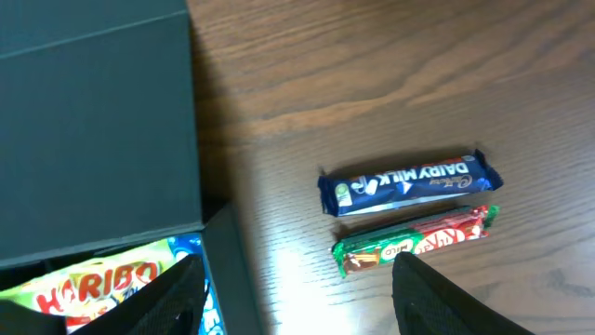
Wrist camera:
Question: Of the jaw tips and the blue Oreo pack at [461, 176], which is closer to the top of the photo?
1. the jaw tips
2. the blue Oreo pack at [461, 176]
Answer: 2

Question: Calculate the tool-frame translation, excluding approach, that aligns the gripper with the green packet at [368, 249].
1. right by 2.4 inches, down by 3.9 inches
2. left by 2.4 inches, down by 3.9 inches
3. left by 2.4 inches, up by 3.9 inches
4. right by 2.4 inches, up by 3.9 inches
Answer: 1

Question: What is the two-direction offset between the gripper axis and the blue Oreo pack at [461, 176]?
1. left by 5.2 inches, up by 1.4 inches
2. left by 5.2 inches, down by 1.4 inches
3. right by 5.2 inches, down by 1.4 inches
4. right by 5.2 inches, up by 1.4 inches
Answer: 3

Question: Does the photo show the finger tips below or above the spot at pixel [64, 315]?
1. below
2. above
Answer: 2

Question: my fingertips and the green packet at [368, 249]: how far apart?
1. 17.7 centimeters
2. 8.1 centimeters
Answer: 1

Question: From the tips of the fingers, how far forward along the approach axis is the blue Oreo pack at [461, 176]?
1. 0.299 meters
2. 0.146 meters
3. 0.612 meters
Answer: 2

